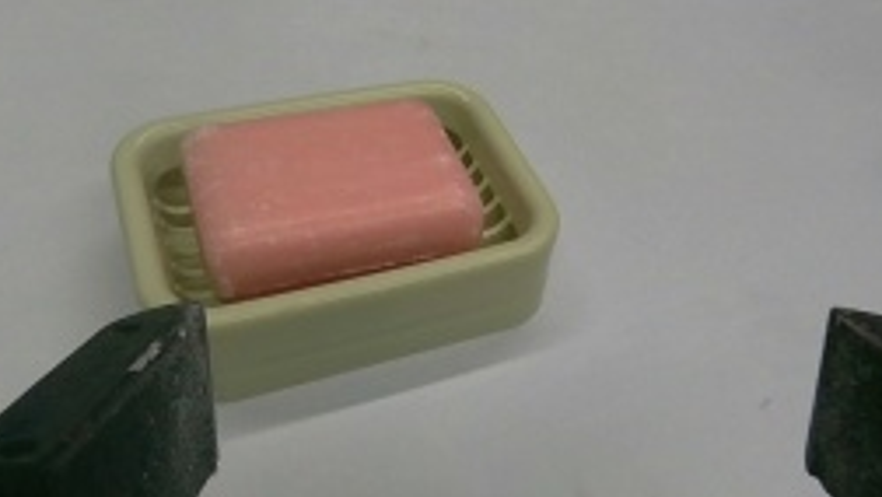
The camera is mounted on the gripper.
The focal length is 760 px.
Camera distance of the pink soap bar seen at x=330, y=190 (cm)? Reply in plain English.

The estimated depth of the pink soap bar seen at x=330, y=190 from the camera is 20.5 centimeters.

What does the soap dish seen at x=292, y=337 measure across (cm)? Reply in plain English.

The width across the soap dish seen at x=292, y=337 works out to 7.9 centimeters.

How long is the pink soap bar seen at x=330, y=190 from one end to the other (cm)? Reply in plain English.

At its longest, the pink soap bar seen at x=330, y=190 measures roughly 7.5 centimeters.

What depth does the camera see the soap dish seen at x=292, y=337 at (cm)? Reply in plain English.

From where the picture was taken, the soap dish seen at x=292, y=337 is about 20.3 centimeters away.

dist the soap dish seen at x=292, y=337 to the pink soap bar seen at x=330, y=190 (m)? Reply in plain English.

The distance of the soap dish seen at x=292, y=337 from the pink soap bar seen at x=330, y=190 is about 0.041 meters.

